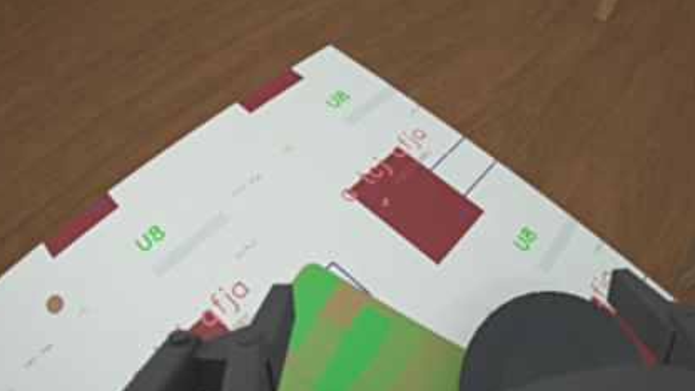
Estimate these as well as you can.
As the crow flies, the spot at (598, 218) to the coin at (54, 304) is 1.66m.
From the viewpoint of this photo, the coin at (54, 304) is 0.46m away.
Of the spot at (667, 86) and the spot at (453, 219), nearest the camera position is the spot at (453, 219).
